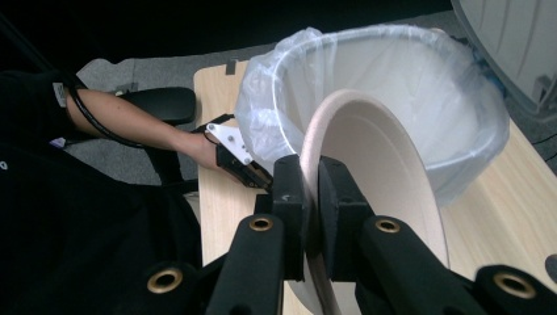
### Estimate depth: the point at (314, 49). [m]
about 0.322 m

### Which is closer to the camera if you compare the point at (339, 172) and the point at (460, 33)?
the point at (339, 172)

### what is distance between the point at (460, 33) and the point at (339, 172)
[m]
about 1.979 m

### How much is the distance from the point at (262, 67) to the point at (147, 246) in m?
about 0.348 m

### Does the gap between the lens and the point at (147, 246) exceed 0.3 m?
yes

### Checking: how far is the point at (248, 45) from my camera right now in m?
about 1.368 m

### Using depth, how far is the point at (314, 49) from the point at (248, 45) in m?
about 1.140 m

